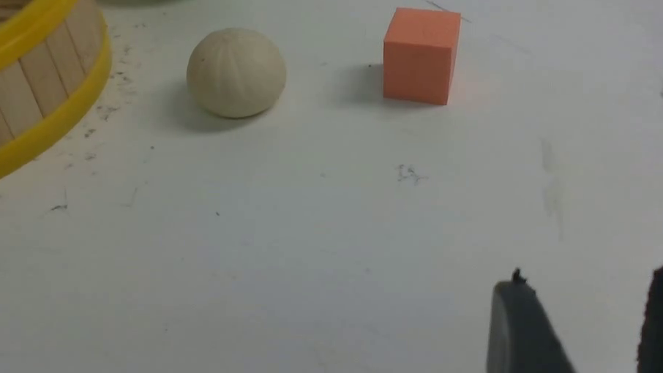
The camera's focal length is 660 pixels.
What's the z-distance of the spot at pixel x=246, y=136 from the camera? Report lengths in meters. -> Approximately 0.336 meters.
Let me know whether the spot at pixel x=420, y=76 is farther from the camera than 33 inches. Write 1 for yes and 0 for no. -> 0
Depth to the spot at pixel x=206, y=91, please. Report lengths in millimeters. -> 330 millimeters.
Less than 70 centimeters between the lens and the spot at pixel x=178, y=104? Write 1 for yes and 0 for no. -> 1
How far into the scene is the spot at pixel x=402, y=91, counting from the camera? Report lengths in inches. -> I'd estimate 13.7 inches.
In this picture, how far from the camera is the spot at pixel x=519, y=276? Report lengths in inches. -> Its depth is about 10.5 inches.
